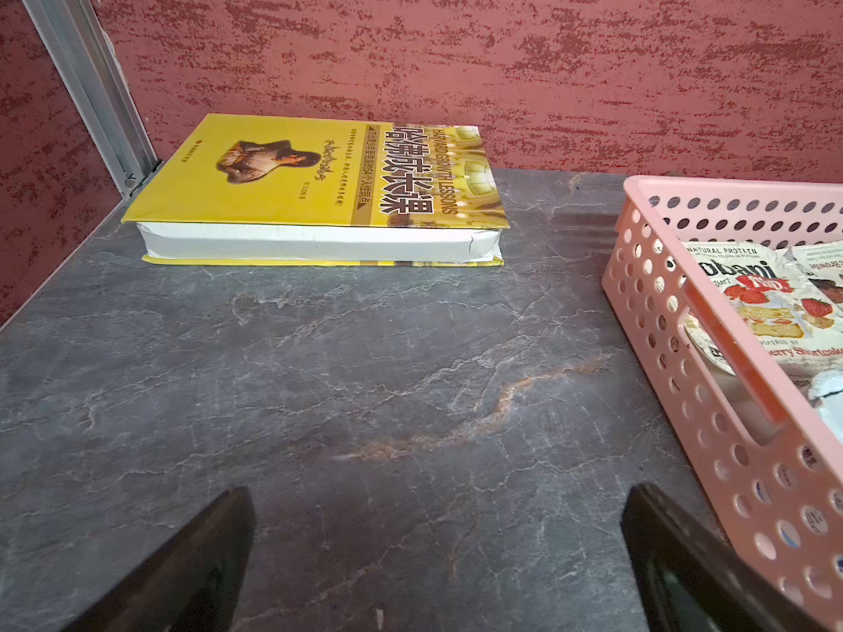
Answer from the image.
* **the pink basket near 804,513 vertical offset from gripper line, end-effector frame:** 4.7 centimeters down
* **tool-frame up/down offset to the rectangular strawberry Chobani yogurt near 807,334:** 3.4 centimeters down
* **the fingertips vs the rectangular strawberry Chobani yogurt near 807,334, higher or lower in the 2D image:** lower
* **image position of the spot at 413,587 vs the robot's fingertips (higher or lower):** lower
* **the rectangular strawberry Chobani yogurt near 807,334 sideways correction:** 20.9 centimeters right
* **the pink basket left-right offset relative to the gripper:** 13.5 centimeters right
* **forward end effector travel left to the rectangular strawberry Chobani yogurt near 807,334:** 12.0 centimeters
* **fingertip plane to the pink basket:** 2.8 centimeters
